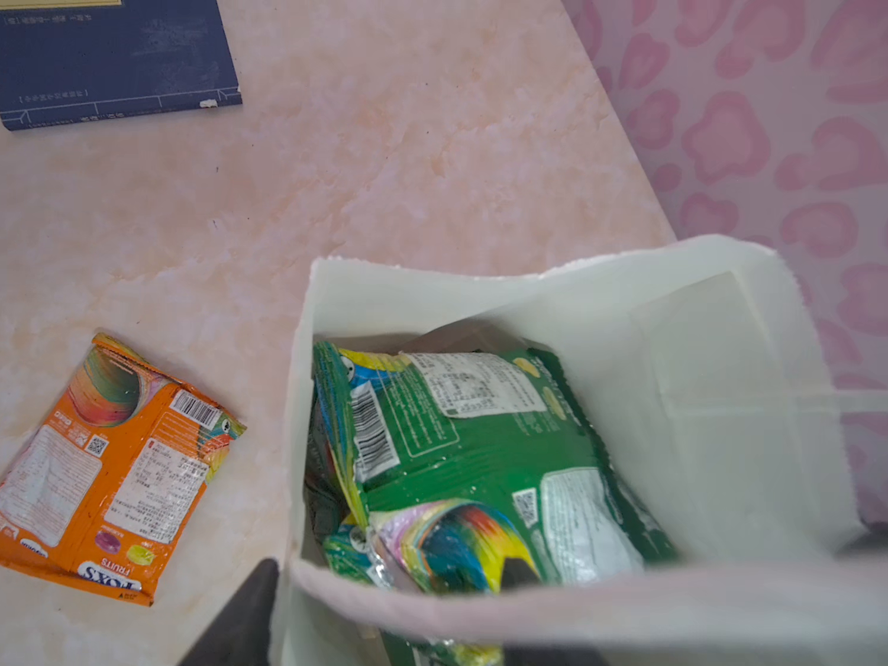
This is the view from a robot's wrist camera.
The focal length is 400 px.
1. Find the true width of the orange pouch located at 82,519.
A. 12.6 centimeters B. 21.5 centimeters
A.
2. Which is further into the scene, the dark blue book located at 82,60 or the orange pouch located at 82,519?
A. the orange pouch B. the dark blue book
B.
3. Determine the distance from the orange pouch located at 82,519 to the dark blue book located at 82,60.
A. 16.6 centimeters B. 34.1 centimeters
B.
